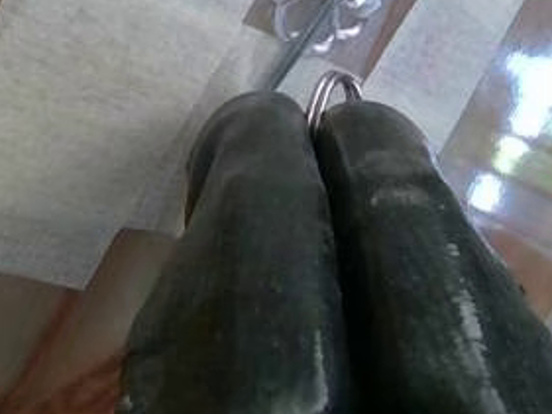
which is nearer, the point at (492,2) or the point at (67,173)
The point at (67,173) sits closer.
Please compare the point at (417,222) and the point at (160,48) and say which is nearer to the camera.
The point at (417,222) is the nearer one.
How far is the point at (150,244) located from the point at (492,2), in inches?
I get 3.1 inches.
